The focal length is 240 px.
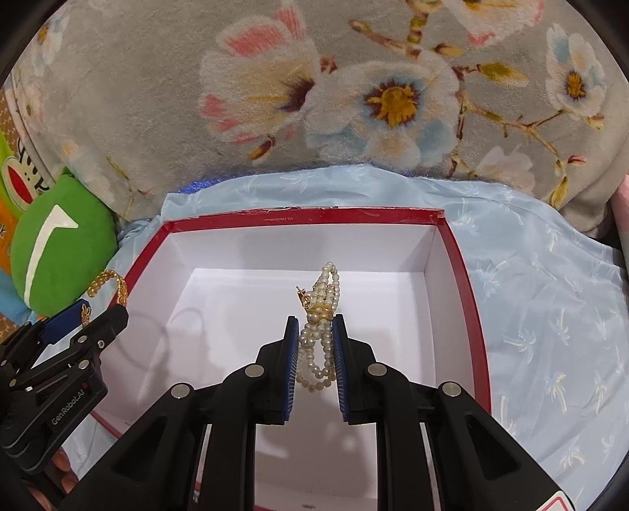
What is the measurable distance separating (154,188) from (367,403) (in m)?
0.478

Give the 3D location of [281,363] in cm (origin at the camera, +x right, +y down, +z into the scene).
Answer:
(-1.3, 3.6, 8.3)

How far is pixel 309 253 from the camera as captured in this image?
0.270 meters

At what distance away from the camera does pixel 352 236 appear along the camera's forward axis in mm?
242

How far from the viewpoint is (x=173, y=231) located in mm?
275

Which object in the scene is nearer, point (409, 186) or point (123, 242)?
point (409, 186)

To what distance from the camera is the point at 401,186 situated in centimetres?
28.8

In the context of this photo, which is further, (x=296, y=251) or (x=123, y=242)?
(x=123, y=242)

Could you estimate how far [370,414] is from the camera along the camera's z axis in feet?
0.211

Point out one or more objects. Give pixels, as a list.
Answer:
- pearl bracelet (319, 315)

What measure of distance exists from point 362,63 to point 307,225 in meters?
0.204

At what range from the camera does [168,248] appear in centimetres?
27.4

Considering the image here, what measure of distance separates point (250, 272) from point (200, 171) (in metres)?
0.209

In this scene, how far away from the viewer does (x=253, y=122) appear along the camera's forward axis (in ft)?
0.926

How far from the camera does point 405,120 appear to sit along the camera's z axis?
10.33 inches

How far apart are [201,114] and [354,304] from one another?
1.058ft

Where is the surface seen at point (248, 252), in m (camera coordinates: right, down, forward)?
(-0.081, -0.014, 0.285)

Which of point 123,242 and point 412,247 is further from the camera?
point 123,242
